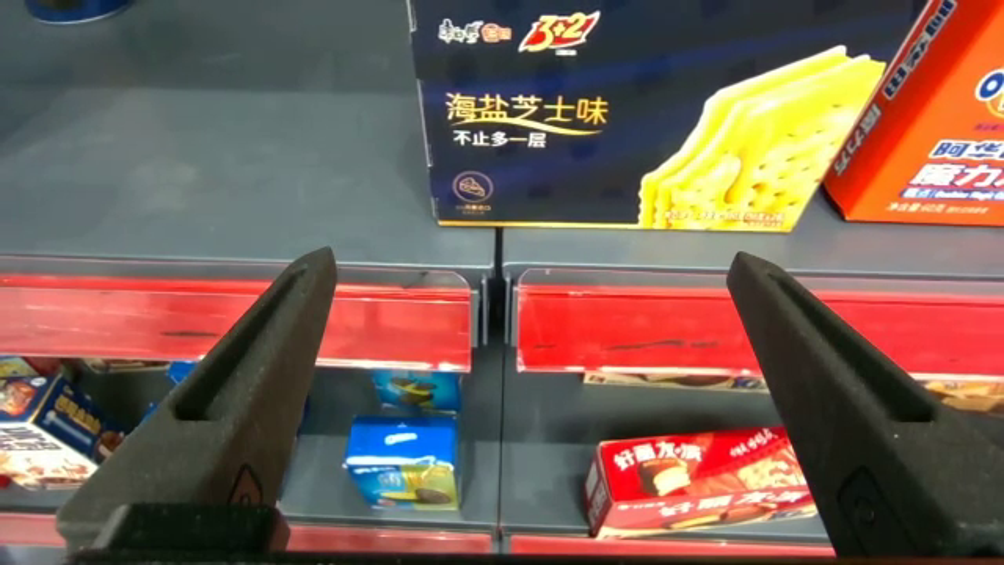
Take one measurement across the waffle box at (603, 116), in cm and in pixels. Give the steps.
Real size ≈ 15.6 cm
Edges: (424, 116), (857, 116)
Apparent size = 857 - 424 = 433 px
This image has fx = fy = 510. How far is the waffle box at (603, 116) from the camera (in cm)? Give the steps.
Depth = focal length · real size / apparent size = 510 · 15.6 / 433 = 18.4 cm
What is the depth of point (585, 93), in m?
0.180
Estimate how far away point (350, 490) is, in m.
0.530
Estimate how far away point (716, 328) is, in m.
0.212
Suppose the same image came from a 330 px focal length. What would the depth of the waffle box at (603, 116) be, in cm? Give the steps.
Depth = focal length · real size / apparent size = 330 · 15.6 / 433 = 11.9 cm
